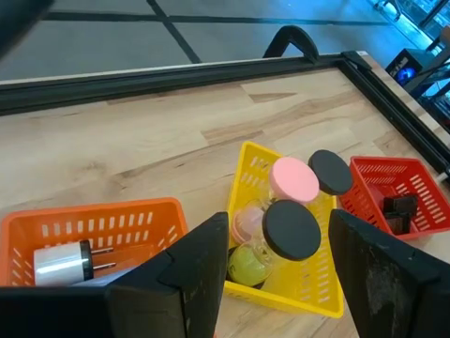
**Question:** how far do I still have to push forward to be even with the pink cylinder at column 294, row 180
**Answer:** 13.4 centimetres

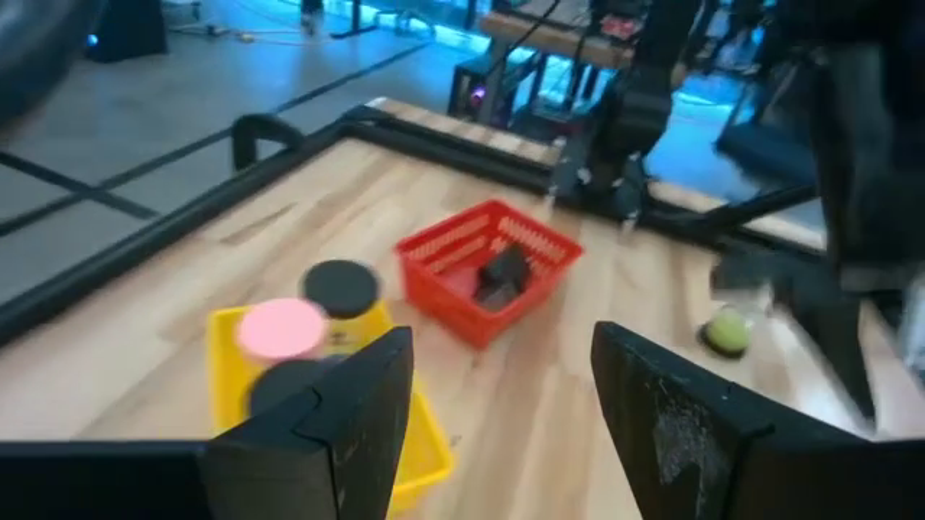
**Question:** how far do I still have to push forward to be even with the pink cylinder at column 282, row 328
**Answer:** 12.2 centimetres

